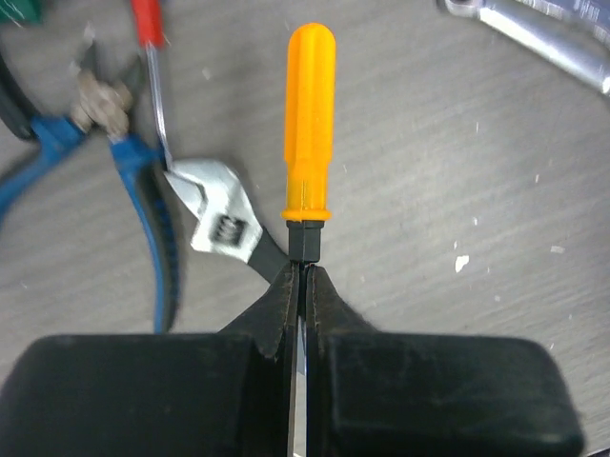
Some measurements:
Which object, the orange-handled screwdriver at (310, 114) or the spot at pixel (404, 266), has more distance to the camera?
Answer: The spot at pixel (404, 266) is further.
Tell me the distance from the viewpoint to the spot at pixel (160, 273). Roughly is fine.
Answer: About 20 cm.
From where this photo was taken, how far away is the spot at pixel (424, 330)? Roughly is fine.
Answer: Looks like 24 cm.
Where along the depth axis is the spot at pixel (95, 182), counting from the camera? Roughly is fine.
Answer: About 20 cm from the camera.
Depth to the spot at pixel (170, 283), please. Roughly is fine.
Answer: 20 cm, roughly.
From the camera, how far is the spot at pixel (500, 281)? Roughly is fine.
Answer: The depth is 24 cm.
